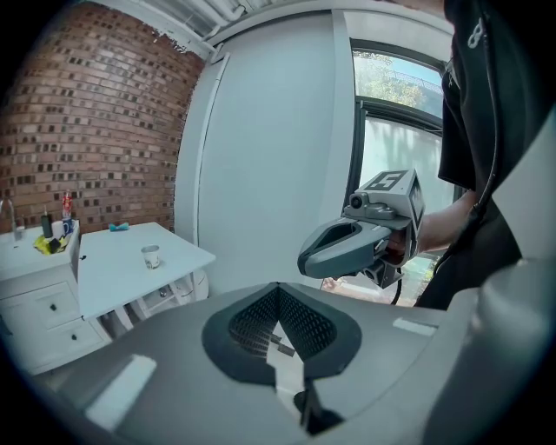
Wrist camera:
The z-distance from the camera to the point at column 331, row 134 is 0.491 m.
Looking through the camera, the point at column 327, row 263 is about 0.118 m away.
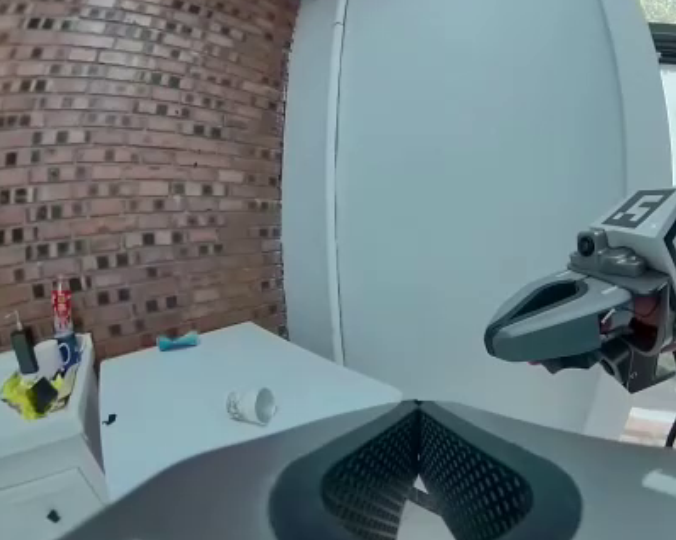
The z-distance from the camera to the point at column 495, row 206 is 0.528 m.
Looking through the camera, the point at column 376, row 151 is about 0.803 m away.
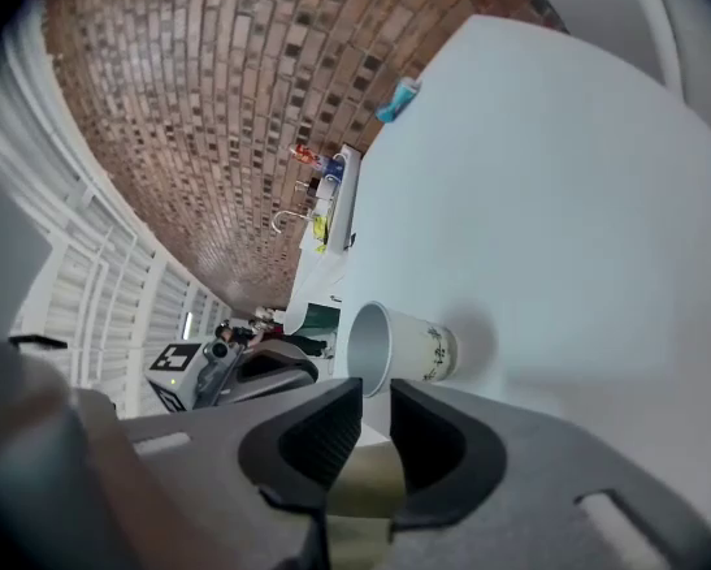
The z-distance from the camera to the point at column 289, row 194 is 1.042 m.
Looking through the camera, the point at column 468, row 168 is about 0.198 m away.
